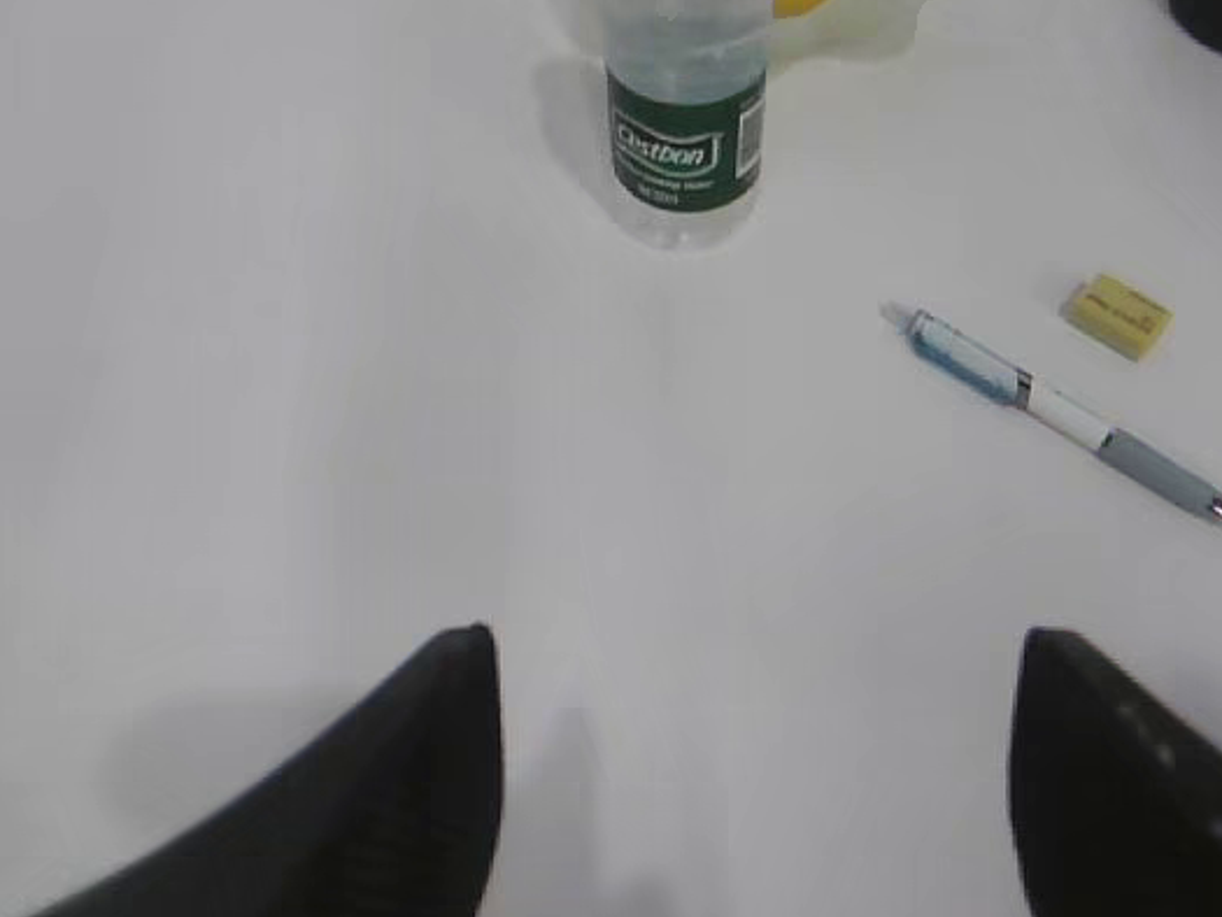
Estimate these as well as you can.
If you cut the picture in two and binned the half with the yellow eraser located at x=1113, y=313, which half, right or left, did you bin?
Right.
Would the left arm have the shorter reach to the grey pen located at x=1011, y=387, if arms stood at the photo's left and right edges?
No.
